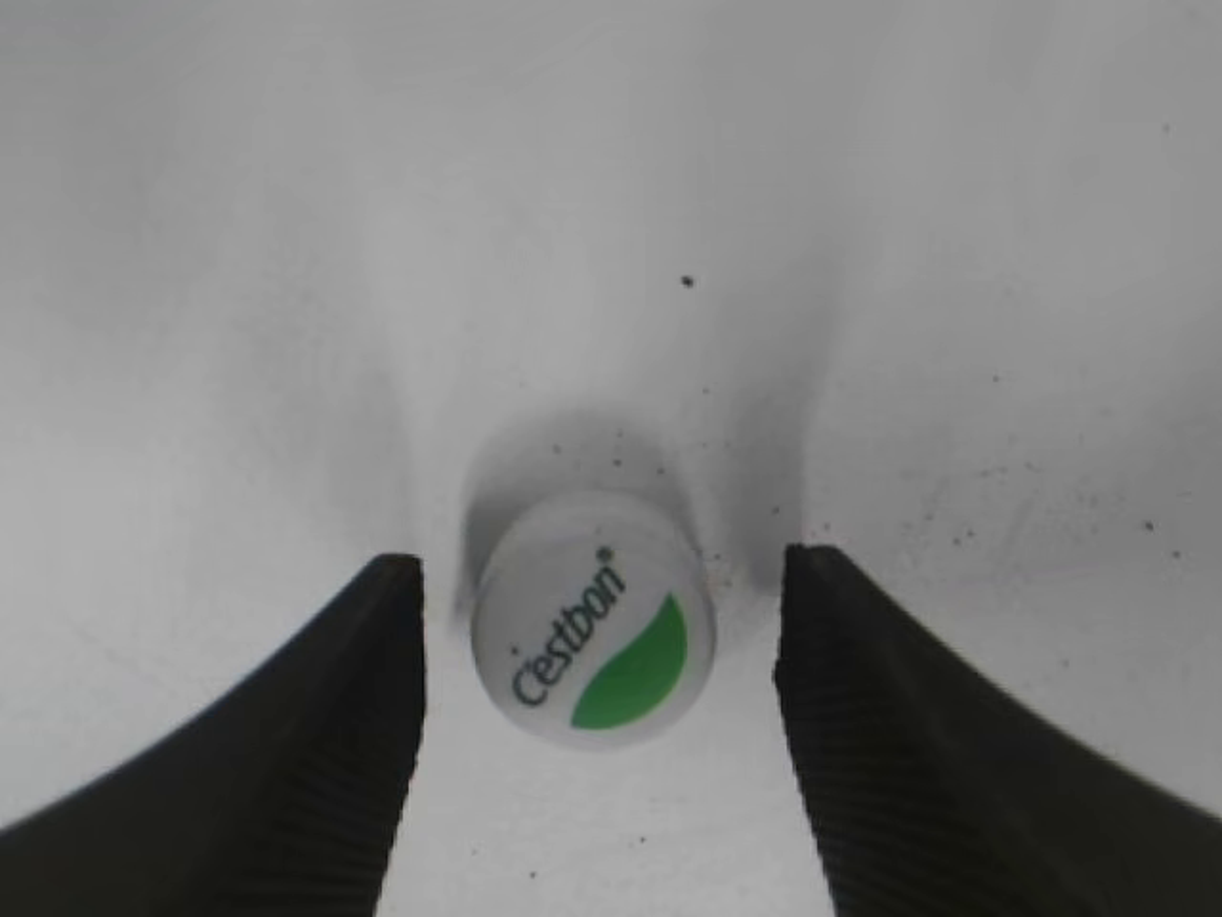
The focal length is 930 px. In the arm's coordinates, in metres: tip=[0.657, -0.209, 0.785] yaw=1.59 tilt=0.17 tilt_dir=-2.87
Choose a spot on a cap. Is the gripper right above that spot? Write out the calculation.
Cap: at (596, 644)
Where the gripper would land: (606, 620)
Gap right in the image ≈ -0.001 m
Gap up in the image ≈ 0.001 m
Image right, in the arm's axes = (cos(yaw), sin(yaw)) = (cos(1.59), sin(1.59)) = (-0.019, 1.000)
Image up, in the arm's axes = (-sin(yaw), cos(yaw)) = (-1.000, -0.019)
Move = gap right · image right + gap up · image up = -0.001 · (-0.019, 1.000) + 0.001 · (-1.000, -0.019) = (-0.001, -0.001) m
Target = tip + move = (0.657, -0.209) + (-0.001, -0.001) = (0.656, -0.210) m
Distance to move = √((-0.001)² + (-0.001)²) = 0.001 m
Lined up (within 0.02 m)? 0.001 < 0.02, so yes
